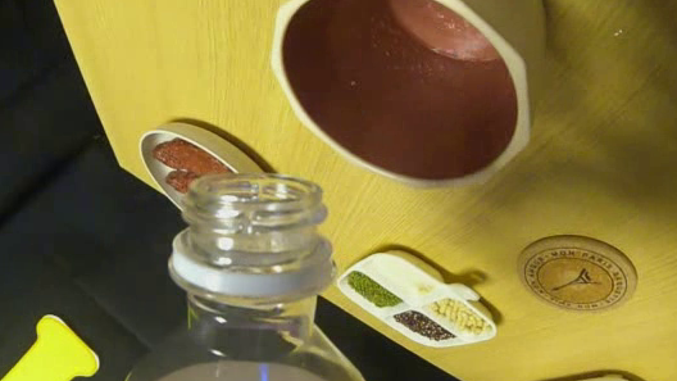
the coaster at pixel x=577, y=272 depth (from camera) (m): 0.271
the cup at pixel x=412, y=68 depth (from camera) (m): 0.181
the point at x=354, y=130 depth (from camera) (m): 0.152
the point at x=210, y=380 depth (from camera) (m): 0.078
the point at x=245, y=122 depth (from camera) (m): 0.360
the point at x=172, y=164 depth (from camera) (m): 0.471
